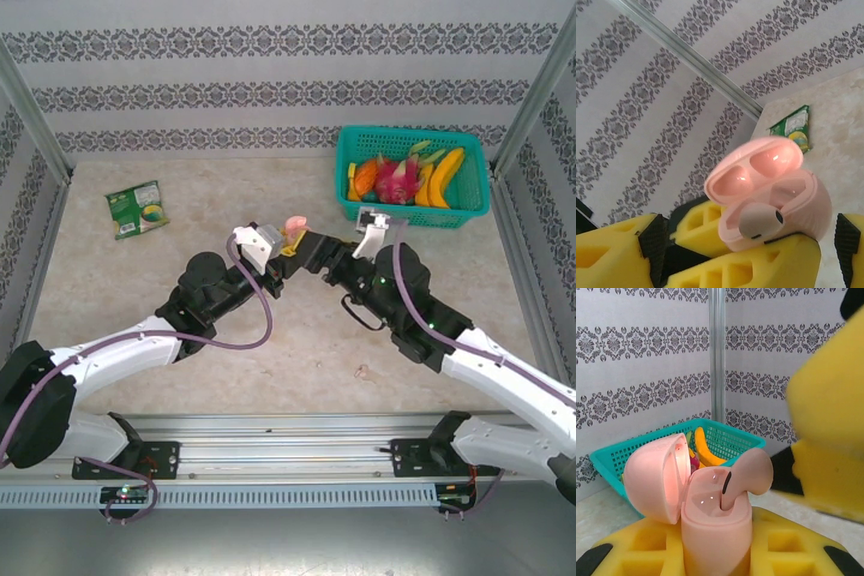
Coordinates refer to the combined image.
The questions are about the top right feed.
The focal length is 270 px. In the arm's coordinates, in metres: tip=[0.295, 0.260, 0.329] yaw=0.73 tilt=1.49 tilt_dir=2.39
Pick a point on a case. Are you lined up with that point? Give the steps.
Case: at (798, 208)
Going straight down, the gripper lands at: (761, 233)
Offset right in the picture ≈ 0.009 m
Offset up in the picture ≈ 0.010 m
Picture right, in the arm's axes = (cos(yaw), sin(yaw)) = (cos(0.73), sin(0.73)) = (0.745, 0.667)
Picture up, in the arm's axes = (-sin(yaw), cos(yaw)) = (-0.667, 0.745)
Move = offset right × picture right + offset up × picture up = 0.009 × (0.745, 0.667) + 0.010 × (-0.667, 0.745) = (0.000, 0.013) m
Target = tip + move = (0.295, 0.260) + (0.000, 0.013) = (0.295, 0.273) m
Length of the move = √(0.000² + 0.013²) = 0.013 m
Lined up (within 0.02 m)? 0.013 < 0.02, so yes
